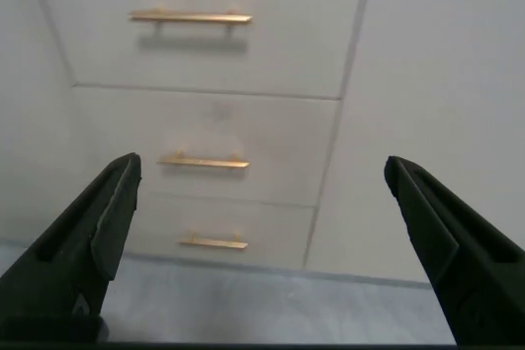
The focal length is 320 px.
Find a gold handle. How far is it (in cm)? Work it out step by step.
Position in the image: (156, 15)
Endpoints: (129, 14), (251, 19)
Apparent size = √((251 - 129)² + (19 - 14)²) = 122 px
Real size ≈ 14.1 cm
Distance from the camera = focal length · real size / apparent size = 320 · 14.1 / 122 = 37.0 cm
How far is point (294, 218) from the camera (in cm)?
59.8
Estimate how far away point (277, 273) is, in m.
0.81
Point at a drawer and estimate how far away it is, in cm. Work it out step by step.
Position in the image: (279, 54)
Endpoints: (62, 46), (347, 46)
Apparent size = 347 - 62 = 285 px
Real size ≈ 36.7 cm
Distance from the camera = focal length · real size / apparent size = 320 · 36.7 / 285 = 41.2 cm
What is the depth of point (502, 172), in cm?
48.9
